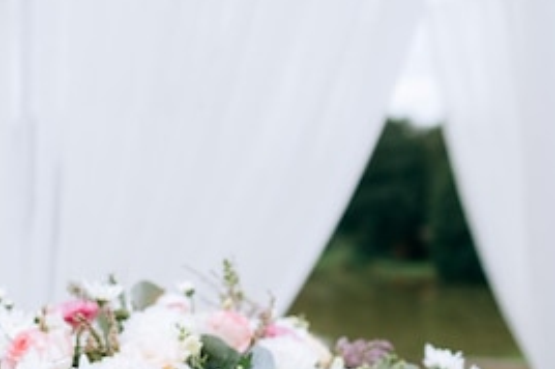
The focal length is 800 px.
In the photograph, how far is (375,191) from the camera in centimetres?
781

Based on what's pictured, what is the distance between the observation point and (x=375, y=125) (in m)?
1.85

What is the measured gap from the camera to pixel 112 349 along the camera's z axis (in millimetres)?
1058

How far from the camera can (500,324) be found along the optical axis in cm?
861

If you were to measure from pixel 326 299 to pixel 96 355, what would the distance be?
22.8ft

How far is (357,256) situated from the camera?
7827 millimetres

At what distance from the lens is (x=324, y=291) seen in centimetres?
797

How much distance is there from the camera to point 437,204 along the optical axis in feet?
25.0

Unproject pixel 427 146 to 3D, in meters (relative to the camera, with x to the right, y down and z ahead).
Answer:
(1.43, -0.36, 7.81)

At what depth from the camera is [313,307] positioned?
787 cm

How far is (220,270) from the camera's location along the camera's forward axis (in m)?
1.72

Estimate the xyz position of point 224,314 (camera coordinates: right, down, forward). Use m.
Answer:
(-0.08, 0.19, 1.14)

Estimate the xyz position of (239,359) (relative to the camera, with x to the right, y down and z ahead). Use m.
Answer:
(-0.05, 0.24, 1.09)
